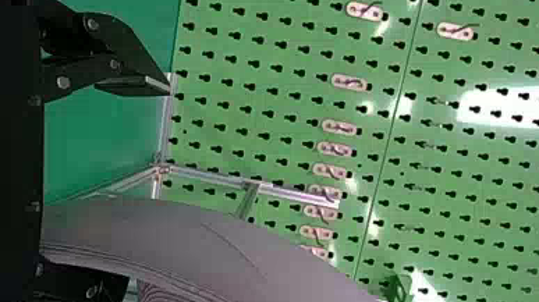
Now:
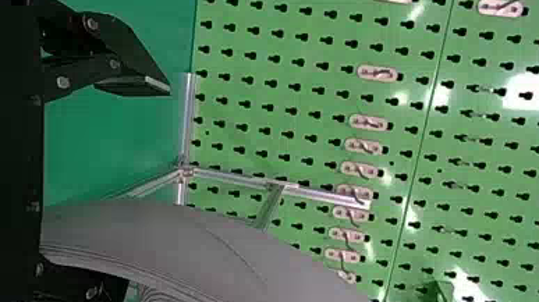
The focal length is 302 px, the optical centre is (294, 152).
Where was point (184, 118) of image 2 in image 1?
[162, 117]
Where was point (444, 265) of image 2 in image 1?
[404, 259]
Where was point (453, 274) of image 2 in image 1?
[411, 268]
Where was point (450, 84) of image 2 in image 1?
[412, 95]
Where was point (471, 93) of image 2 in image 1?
[430, 105]
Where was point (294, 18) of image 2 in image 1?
[274, 27]
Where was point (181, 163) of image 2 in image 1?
[158, 160]
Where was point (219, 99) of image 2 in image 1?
[198, 99]
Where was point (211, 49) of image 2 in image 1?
[192, 50]
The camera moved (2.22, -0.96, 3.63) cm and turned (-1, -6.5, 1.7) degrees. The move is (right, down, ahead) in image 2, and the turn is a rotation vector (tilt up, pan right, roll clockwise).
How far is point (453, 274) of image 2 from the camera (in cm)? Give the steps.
In image 1: (411, 268)
Lens distortion: small
Without the rotation = (411, 268) rotated by (1, 6.5, -1.7) degrees = (455, 264)
Shift in y = 264 - 274 = -10 px
Pixels from centre = 264 - 152 = 112 px
Depth = (focal length · move down - pixels from centre · move ahead) / shift = (302 · (-0.96) - 112 · 3.63) / (-10) = (-289.92 - 406.56) / (-10) = -696.48 / (-10) = 69.6 cm
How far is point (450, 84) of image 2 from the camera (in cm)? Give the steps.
In image 1: (412, 95)
Lens distortion: small
Without the rotation = (412, 95) rotated by (1, 6.5, -1.7) degrees = (452, 82)
Shift in x = 452 - 450 = 2 px, too small to triangulate
Estimated depth ≈ 62.8 cm
